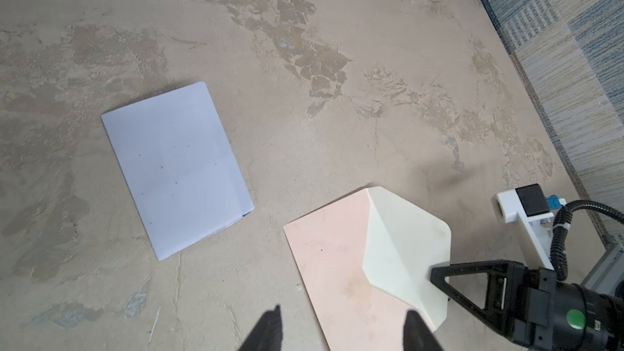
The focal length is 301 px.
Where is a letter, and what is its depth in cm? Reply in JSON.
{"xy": [179, 170], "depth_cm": 26.8}
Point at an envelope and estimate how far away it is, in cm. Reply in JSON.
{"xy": [336, 268], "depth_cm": 31.9}
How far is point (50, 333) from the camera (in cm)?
20.7
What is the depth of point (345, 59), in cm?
42.9
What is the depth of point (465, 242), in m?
0.42
